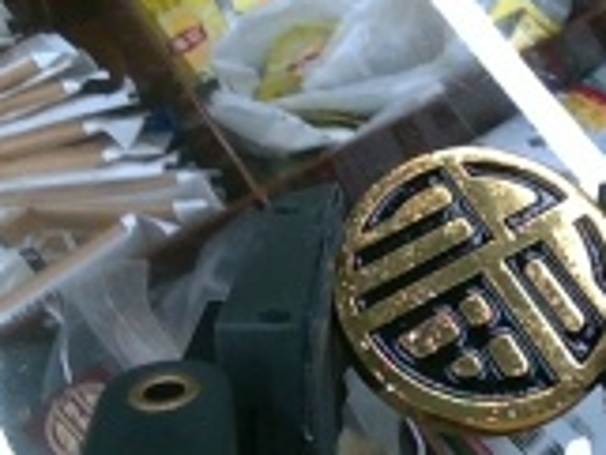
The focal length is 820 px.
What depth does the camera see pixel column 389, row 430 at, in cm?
Approx. 16.8 cm

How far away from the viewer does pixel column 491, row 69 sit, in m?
Approx. 0.216 m

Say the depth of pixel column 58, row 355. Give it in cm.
Approx. 18.2 cm

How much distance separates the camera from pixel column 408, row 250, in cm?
Approx. 9.5 cm

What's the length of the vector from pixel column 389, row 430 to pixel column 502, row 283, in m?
Approx. 0.085 m

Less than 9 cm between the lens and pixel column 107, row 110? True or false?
False

